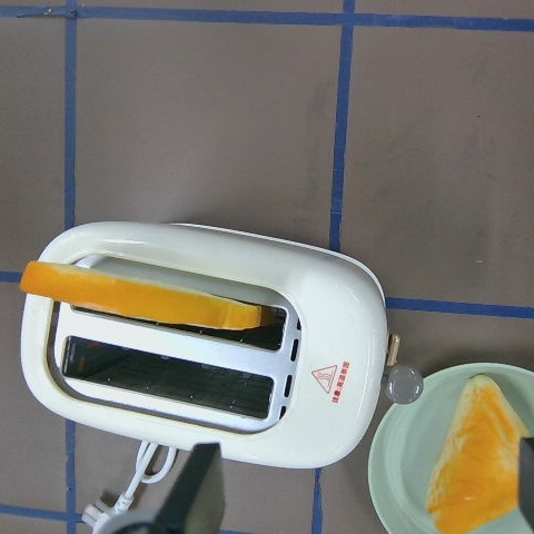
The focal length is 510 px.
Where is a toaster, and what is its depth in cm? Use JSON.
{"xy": [284, 392], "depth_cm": 30.5}
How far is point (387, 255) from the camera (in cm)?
45.3
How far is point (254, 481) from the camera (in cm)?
48.7
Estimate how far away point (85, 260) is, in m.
0.308
